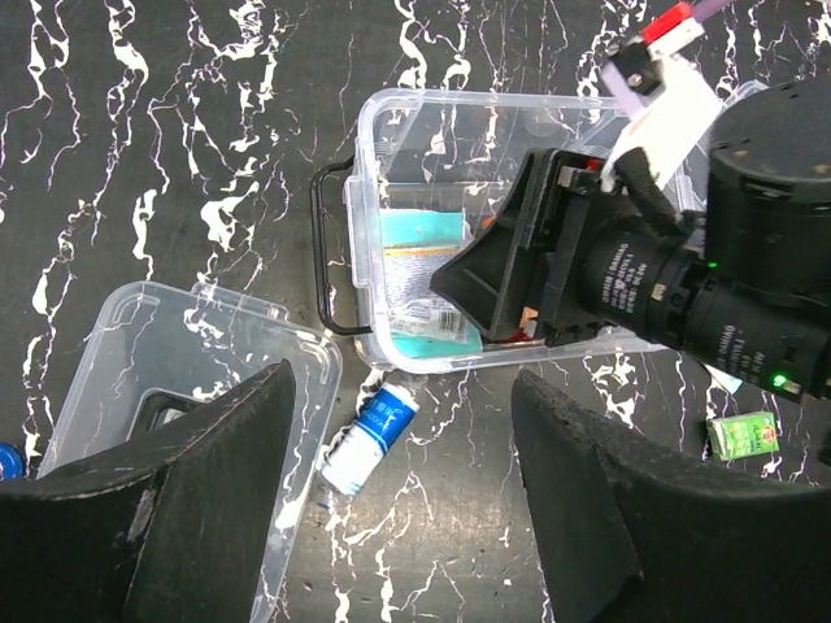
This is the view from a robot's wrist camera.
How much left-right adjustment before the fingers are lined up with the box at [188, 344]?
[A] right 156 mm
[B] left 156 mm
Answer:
B
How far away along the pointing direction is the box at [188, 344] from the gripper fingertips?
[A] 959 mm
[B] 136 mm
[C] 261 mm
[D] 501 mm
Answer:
B
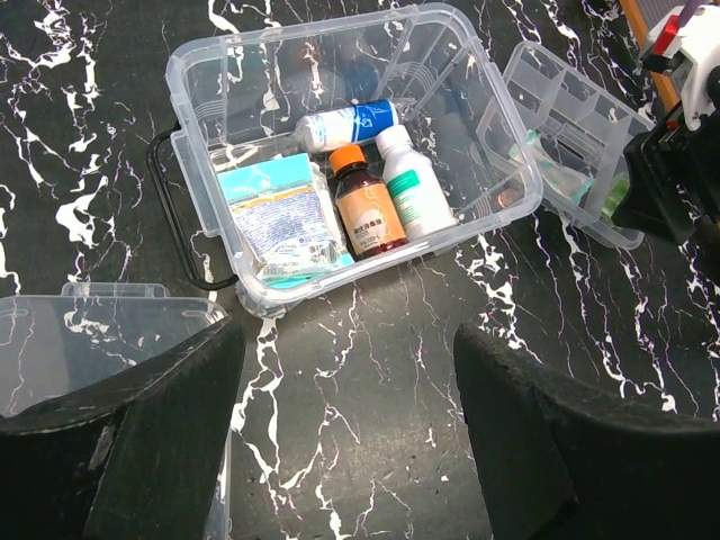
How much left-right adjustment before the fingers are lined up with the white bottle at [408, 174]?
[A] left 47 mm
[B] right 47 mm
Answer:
B
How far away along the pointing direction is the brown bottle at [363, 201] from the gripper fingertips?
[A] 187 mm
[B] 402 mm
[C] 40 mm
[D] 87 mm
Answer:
A
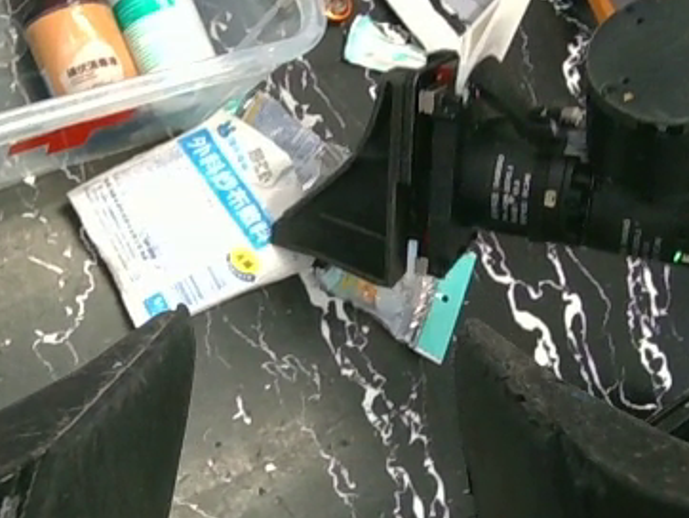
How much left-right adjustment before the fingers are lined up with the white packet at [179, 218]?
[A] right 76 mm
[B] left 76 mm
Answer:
B
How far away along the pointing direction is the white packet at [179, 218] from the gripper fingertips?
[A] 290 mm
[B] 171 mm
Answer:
B
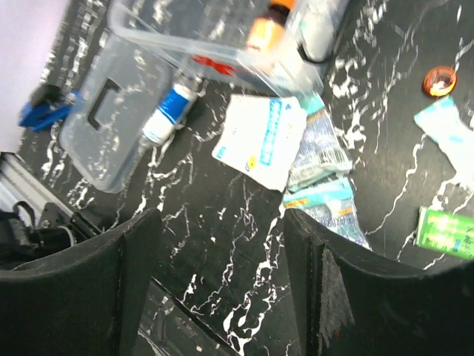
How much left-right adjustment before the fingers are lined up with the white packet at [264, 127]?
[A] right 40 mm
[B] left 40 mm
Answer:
A
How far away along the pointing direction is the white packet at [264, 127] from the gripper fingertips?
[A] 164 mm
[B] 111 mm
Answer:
A
